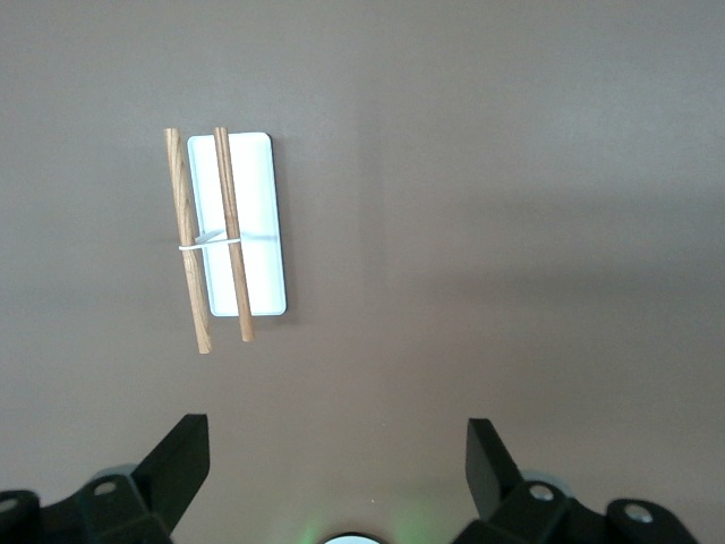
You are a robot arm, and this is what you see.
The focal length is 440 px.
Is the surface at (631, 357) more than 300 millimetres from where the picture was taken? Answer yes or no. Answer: Yes.
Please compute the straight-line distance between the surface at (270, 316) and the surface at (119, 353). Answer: 237 millimetres.
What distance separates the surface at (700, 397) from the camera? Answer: 605 millimetres.
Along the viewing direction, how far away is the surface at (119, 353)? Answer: 640 millimetres.
